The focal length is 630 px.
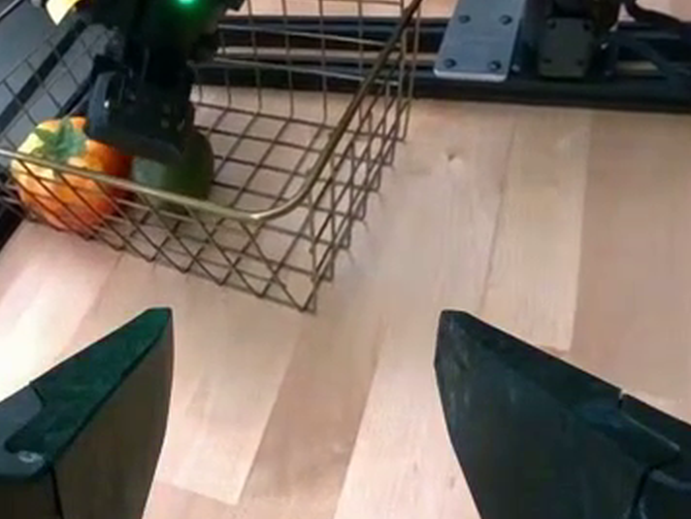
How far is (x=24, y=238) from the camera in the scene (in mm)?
438

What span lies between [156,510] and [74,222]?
7.97 inches

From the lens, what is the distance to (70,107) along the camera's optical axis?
50.5 cm

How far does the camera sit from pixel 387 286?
1.243 feet

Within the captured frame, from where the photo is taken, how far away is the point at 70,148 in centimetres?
39.8

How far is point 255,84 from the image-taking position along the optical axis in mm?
510

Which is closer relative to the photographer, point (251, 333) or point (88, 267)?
point (251, 333)

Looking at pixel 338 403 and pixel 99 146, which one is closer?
pixel 338 403

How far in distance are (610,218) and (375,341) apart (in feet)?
0.515

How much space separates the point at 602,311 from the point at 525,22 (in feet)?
0.698

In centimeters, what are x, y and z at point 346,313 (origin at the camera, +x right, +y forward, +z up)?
(-0.1, 37.0, -3.1)

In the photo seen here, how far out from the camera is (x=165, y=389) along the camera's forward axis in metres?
0.097

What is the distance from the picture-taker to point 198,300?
38.7 centimetres

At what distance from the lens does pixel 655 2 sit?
20.05 inches

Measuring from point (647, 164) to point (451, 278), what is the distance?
0.147 metres

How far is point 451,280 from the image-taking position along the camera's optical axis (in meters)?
0.377

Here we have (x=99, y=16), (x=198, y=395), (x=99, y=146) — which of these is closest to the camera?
(x=99, y=16)

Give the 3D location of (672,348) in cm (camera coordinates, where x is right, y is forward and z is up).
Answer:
(15.9, 33.9, -4.4)

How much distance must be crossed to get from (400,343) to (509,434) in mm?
270

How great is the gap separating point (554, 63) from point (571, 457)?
40.7 cm

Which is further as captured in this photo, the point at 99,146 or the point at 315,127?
the point at 315,127

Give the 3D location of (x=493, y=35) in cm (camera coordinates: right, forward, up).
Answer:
(10.6, 47.2, 16.3)

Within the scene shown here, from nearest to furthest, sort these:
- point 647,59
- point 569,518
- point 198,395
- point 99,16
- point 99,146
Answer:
1. point 569,518
2. point 99,16
3. point 198,395
4. point 99,146
5. point 647,59
